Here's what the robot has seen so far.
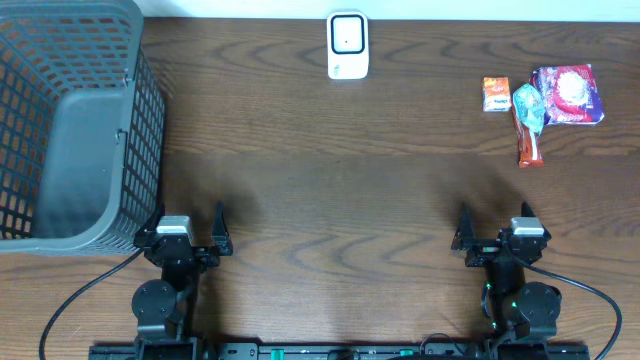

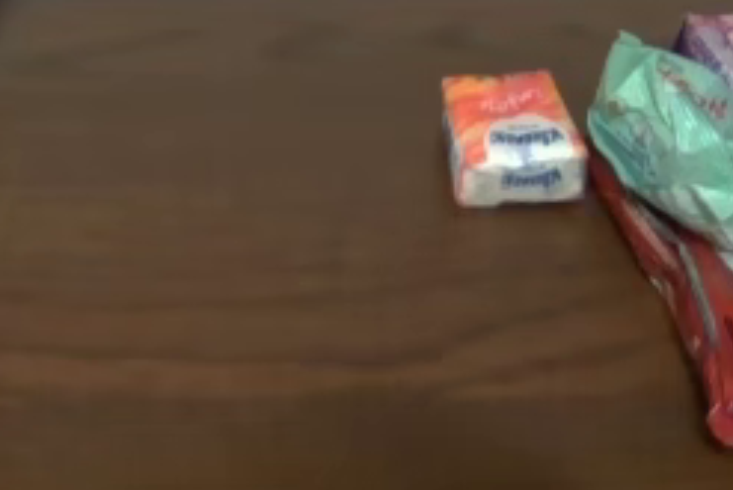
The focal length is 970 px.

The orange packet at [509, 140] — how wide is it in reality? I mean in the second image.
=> 2.1 in
